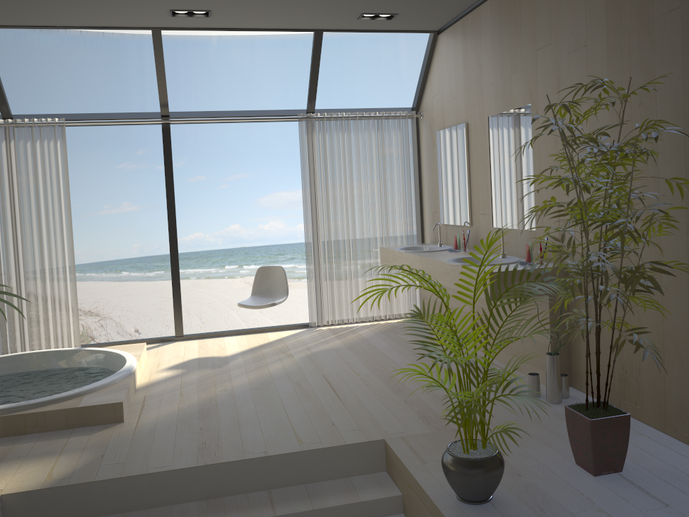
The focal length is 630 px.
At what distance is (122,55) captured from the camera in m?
15.1

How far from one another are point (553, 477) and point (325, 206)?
3.81 meters

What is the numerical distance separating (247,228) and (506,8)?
40.7 feet

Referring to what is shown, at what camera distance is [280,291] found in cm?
579

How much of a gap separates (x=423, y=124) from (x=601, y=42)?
9.45 ft

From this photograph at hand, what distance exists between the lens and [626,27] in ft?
10.5

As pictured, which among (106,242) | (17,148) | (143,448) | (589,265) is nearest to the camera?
(589,265)

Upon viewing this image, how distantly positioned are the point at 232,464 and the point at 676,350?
2.25 meters

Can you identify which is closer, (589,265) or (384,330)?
(589,265)

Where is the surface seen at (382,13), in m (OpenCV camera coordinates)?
(0.31, -1.99, 4.98)

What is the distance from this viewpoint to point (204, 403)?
4.10m

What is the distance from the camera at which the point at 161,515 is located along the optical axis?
303cm

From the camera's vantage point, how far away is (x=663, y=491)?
8.63ft

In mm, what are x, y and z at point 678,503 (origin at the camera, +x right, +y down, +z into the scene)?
(1321, 970, 2523)

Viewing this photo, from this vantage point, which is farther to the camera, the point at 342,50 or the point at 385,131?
the point at 342,50

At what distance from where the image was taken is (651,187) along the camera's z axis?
123 inches

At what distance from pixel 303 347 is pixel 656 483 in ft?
10.6

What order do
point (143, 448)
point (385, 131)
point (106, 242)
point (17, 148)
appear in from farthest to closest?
1. point (106, 242)
2. point (385, 131)
3. point (17, 148)
4. point (143, 448)

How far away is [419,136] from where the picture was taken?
20.8 feet

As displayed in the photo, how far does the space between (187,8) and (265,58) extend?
1174 centimetres

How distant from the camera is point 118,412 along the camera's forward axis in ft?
12.5

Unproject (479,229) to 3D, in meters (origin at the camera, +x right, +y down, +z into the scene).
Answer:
(1.11, -0.24, 5.15)
